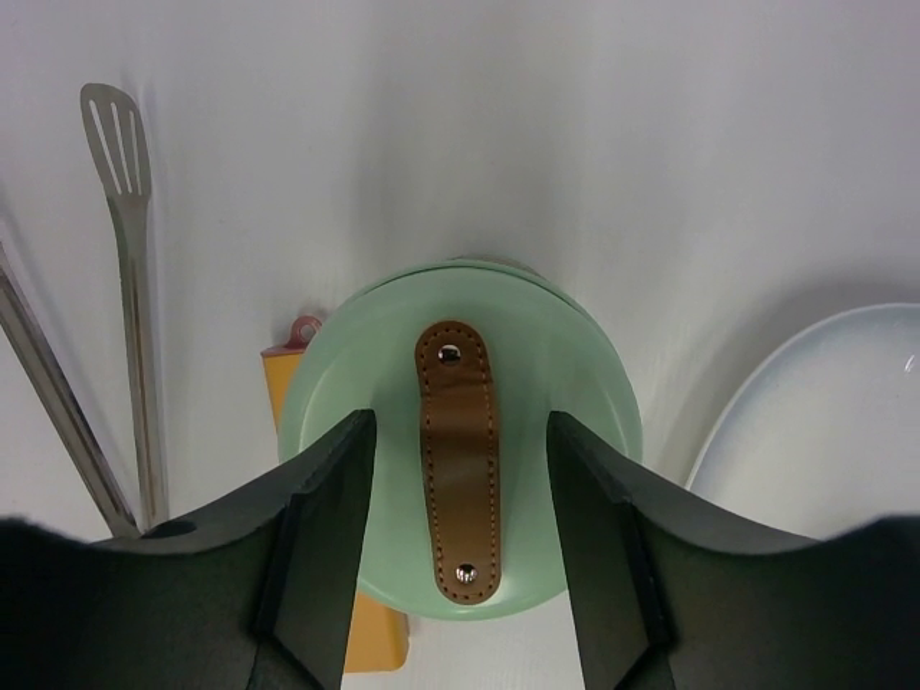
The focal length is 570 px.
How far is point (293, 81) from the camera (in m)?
0.297
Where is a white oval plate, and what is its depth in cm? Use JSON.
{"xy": [810, 453], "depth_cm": 30.9}
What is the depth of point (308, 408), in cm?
16.0
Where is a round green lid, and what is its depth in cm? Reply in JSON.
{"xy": [554, 360], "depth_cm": 15.4}
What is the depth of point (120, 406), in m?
0.340
